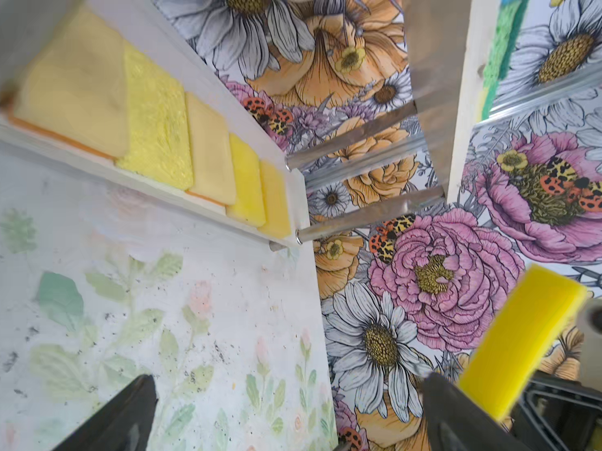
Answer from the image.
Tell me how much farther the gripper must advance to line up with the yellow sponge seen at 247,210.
Roughly 0.286 m.

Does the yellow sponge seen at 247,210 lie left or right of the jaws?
It's left for the yellow sponge seen at 247,210.

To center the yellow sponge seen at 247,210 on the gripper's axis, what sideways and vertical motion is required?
It's 0.060 m to the left and 0.052 m down in the gripper's frame.

